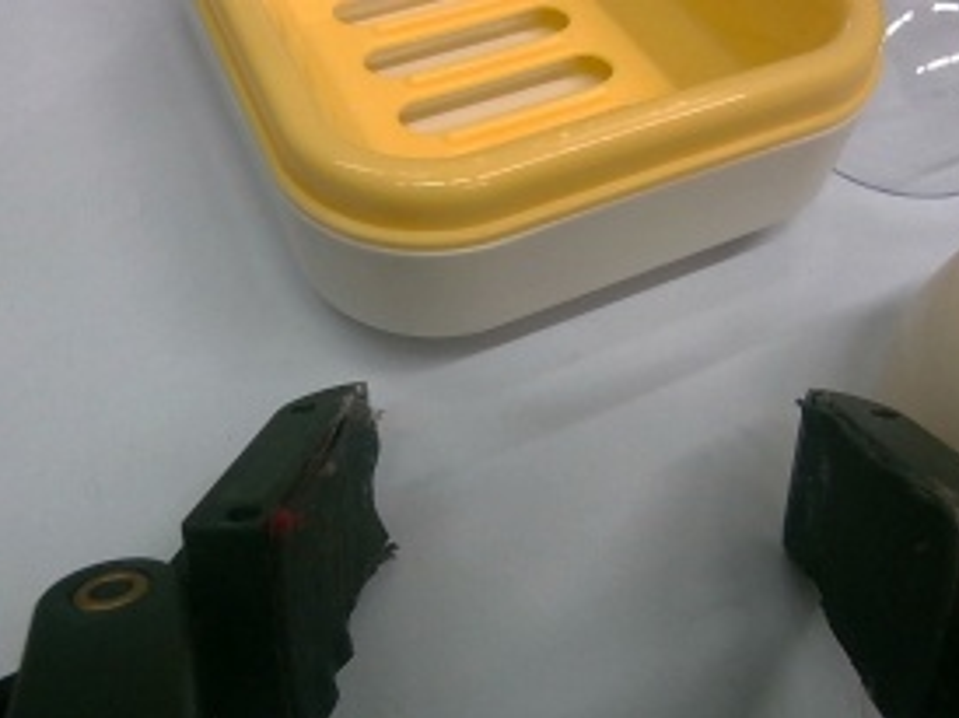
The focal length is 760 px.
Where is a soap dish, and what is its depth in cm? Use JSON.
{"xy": [516, 148], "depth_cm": 9.4}
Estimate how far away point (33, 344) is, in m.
0.124
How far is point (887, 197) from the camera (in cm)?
14.5
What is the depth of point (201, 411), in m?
0.118
